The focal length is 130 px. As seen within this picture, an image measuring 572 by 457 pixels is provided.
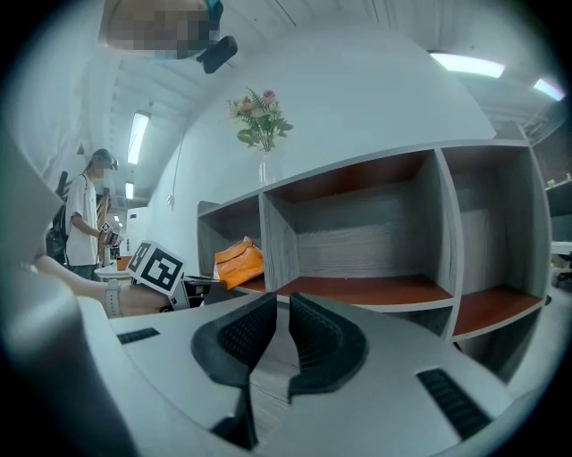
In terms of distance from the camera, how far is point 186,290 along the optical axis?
20.0 centimetres

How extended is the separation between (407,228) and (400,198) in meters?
0.067

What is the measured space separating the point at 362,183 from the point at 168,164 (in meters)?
2.390

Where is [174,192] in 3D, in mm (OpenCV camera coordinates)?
(-1117, -363, 1114)

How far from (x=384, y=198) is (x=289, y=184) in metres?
0.213

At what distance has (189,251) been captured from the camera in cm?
80.8

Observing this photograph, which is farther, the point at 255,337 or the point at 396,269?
the point at 396,269

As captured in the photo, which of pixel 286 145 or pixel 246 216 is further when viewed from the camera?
pixel 246 216

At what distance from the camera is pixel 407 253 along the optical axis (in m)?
0.226

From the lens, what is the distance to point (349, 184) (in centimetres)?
25.1

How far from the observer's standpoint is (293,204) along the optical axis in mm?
369

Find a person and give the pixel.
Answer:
[86, 219]

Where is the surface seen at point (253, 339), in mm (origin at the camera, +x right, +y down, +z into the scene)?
(-21, 75, 74)

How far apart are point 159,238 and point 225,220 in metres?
1.696

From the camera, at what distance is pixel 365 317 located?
0.064 m

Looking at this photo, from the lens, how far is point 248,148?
20.13 inches

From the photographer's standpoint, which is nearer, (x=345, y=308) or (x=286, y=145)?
(x=345, y=308)

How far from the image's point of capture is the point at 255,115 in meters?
0.283

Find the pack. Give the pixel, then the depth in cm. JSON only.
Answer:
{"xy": [238, 262], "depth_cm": 32.2}
